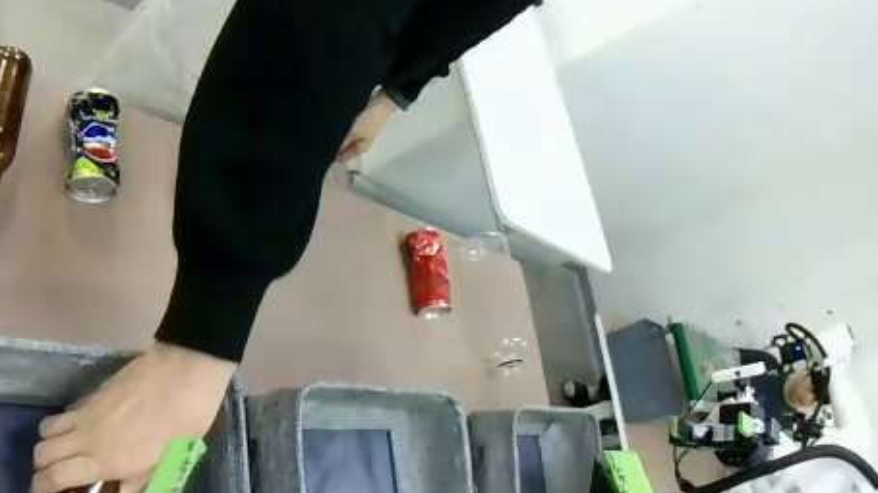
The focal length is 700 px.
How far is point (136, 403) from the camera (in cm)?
46.3
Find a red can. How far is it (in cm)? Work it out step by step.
Pixel: (428, 271)
Edges: (421, 231), (433, 315)
Apparent size = √((433 - 421)² + (315 - 231)²) = 85 px
Actual size ≈ 11.9 cm
Depth = focal length × actual size / apparent size = 700 × 11.9 / 85 = 98.0 cm
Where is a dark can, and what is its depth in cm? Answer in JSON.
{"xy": [89, 147], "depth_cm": 60.4}
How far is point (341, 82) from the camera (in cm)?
45.1
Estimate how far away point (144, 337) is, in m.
0.64
